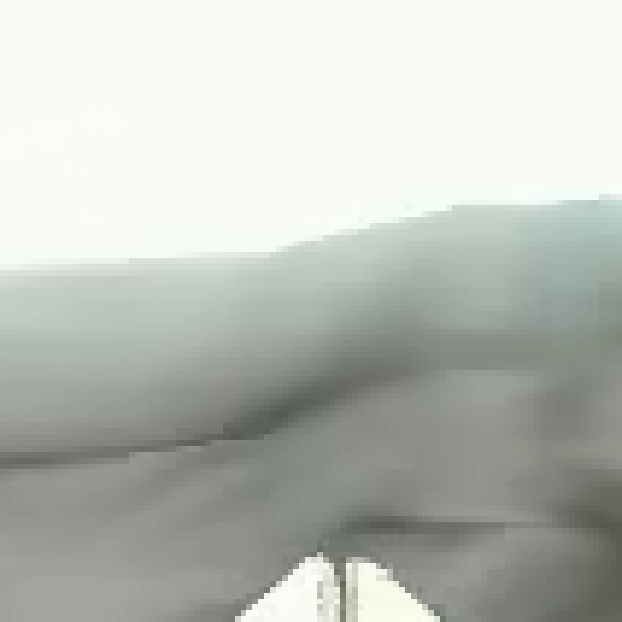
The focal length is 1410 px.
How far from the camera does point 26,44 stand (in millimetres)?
326

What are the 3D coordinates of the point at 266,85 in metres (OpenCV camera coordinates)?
(-0.011, -0.056, 0.354)

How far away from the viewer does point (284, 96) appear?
1.169 ft

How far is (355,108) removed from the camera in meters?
0.364

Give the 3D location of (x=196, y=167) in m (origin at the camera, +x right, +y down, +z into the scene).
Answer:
(-0.028, -0.035, 0.346)

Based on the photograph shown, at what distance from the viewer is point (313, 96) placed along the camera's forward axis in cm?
36.0

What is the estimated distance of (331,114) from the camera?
1.187 feet

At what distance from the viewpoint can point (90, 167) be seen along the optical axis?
0.334m

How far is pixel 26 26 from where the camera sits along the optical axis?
0.326m

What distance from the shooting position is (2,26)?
32.3cm

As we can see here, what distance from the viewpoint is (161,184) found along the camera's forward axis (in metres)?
0.342
